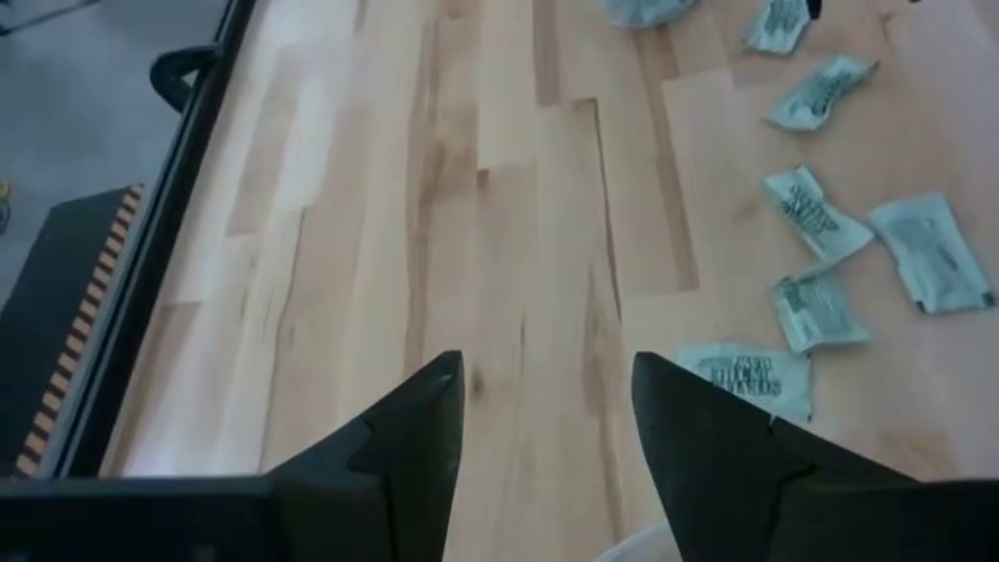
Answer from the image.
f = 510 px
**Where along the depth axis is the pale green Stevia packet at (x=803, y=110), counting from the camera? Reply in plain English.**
Depth: 29.7 cm.

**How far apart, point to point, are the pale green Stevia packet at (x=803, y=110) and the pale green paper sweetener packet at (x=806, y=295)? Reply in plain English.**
I'd say 12.1 cm.

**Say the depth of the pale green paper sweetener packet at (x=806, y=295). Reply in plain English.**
Estimated at 25.1 cm.

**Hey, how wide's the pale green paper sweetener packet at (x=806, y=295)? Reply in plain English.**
I'd estimate 3.2 cm.

